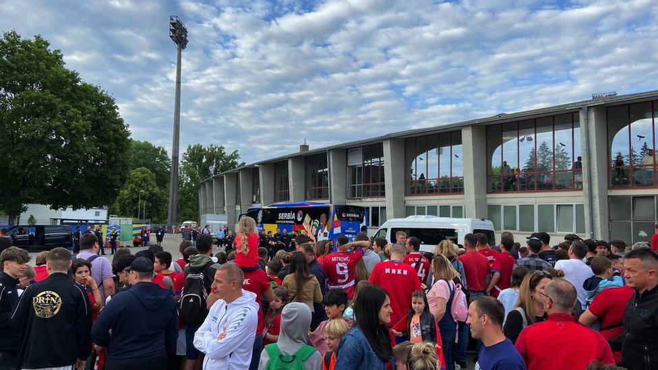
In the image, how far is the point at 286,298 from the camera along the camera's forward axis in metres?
5.17

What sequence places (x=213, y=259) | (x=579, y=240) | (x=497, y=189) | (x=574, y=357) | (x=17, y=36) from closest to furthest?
(x=574, y=357)
(x=213, y=259)
(x=579, y=240)
(x=497, y=189)
(x=17, y=36)

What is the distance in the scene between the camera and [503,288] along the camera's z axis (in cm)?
734

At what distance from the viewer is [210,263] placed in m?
4.92

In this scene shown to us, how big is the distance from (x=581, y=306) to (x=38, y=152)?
1213 inches

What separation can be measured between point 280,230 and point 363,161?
332 inches

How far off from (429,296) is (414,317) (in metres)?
0.53

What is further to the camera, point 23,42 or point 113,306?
point 23,42

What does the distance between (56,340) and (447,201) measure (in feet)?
78.7

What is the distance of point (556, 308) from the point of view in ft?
9.96

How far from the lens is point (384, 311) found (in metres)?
2.96

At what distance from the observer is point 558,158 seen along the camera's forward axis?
2158 cm

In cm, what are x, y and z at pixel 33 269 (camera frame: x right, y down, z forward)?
(-369, 106, 521)

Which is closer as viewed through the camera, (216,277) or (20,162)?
(216,277)

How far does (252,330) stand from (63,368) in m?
2.13

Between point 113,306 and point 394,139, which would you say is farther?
point 394,139

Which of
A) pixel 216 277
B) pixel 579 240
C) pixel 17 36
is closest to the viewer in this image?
pixel 216 277

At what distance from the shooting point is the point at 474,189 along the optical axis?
76.7ft

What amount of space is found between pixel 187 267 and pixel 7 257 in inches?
75.4

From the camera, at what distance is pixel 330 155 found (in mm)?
32875

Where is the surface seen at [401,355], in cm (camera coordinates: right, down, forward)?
(52, 121, 296)

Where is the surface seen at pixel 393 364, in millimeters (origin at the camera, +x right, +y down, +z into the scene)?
(452, 1258, 2926)

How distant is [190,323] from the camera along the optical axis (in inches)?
184
